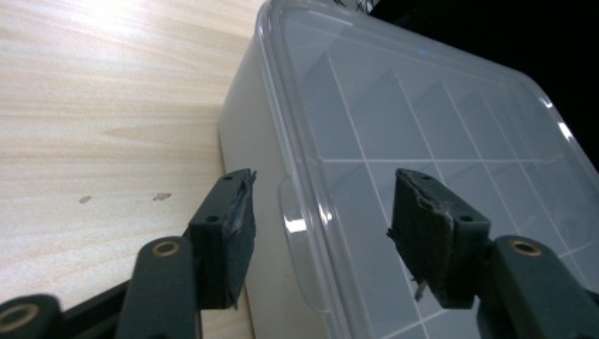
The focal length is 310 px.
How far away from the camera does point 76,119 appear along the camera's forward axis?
0.498 feet

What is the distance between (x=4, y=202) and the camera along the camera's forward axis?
125 millimetres

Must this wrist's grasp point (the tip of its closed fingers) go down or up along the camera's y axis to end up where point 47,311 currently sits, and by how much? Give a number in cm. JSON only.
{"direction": "down", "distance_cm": 1.7}

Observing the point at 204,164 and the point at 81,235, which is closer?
the point at 81,235

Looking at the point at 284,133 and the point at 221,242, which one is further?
the point at 284,133

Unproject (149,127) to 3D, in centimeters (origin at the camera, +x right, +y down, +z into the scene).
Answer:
(-8.4, -2.3, 16.9)

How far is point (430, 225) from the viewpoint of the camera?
7.2 cm

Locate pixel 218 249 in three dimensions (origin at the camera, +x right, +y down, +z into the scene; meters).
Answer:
(-0.020, 0.019, 0.074)

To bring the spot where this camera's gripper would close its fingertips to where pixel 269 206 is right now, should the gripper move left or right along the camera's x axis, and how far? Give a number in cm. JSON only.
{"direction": "left", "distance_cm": 2.3}

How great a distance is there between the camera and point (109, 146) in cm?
15.5

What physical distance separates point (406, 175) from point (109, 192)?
135mm

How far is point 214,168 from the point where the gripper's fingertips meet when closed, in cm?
8.9

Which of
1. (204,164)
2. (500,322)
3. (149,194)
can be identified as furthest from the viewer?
(204,164)

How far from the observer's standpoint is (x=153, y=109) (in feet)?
0.574

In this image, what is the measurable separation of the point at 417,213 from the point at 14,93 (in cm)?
18.2

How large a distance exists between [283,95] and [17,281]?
12.5 cm

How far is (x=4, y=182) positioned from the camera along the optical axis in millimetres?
127

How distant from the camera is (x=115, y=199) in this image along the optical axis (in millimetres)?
146

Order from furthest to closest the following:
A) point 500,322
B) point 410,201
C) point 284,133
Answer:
point 284,133 → point 410,201 → point 500,322

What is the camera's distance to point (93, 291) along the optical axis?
0.127 m

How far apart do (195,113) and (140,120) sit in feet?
0.105

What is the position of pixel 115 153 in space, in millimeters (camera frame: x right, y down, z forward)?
(-94, -8, 155)

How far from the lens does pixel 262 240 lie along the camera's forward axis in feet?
0.444

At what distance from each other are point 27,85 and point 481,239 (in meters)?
0.197

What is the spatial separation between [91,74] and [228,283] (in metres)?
0.153

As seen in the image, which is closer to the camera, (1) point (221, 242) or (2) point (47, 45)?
(1) point (221, 242)

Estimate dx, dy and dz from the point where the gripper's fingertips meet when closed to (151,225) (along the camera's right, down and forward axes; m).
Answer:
(-0.082, 0.020, 0.036)
